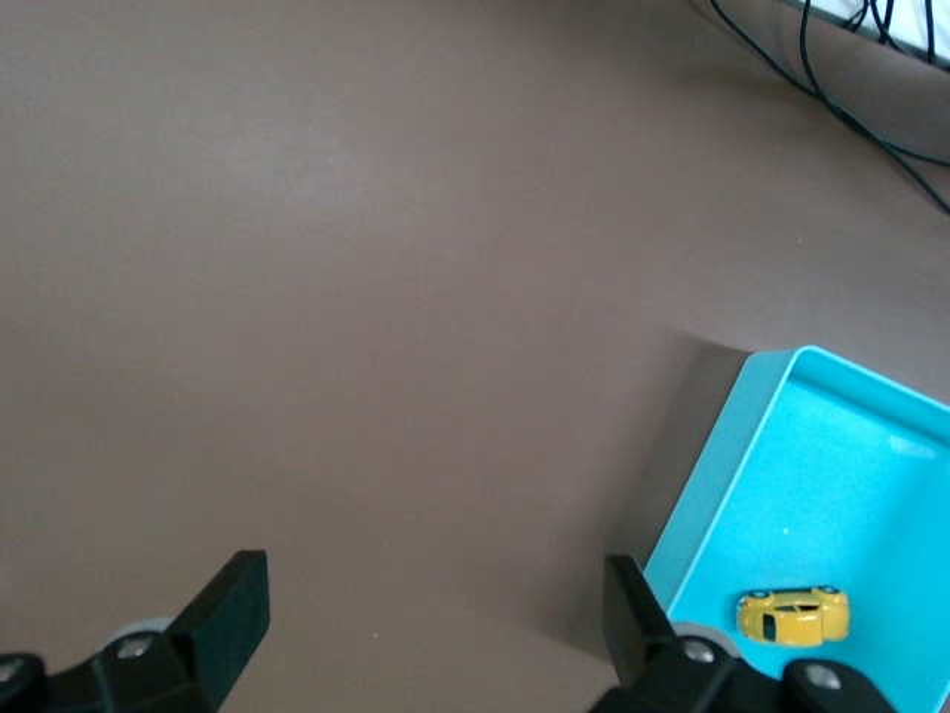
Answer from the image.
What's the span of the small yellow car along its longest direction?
around 10.3 centimetres
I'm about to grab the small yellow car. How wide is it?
That'd be about 4.9 centimetres.
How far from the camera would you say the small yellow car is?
Looks like 53.9 centimetres.
